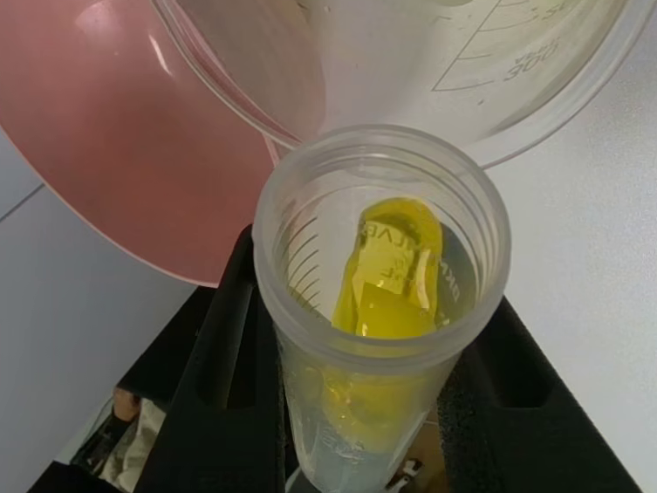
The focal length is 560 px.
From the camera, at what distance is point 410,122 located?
0.763 ft

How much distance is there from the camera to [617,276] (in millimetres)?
232

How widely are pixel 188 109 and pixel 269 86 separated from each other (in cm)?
12.4

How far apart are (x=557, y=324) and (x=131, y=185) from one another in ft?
0.69

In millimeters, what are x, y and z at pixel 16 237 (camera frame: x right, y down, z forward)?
(-224, -6, 392)

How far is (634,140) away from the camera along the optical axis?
191 millimetres

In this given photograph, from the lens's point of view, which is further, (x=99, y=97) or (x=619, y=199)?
(x=99, y=97)

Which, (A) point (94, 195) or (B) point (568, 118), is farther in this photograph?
(A) point (94, 195)

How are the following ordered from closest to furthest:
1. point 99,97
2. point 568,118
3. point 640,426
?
point 568,118 < point 99,97 < point 640,426

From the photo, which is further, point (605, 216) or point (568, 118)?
point (605, 216)

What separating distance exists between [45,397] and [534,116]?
0.54 m

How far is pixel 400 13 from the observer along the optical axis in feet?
0.66

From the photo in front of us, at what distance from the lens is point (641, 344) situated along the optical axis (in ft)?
0.82

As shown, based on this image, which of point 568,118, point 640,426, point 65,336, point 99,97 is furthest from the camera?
point 65,336

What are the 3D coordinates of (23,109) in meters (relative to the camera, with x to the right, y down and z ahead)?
(-0.130, -0.058, 0.234)

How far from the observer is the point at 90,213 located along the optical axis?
254mm

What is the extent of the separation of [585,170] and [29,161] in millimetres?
227

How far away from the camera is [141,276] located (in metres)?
0.62

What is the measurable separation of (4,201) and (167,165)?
16.9cm

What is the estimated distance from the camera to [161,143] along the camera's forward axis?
0.872 ft

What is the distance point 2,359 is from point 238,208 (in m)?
0.32

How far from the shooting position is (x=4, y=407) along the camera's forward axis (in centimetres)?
48.6

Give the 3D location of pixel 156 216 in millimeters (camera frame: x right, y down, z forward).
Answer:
(-80, -14, 258)
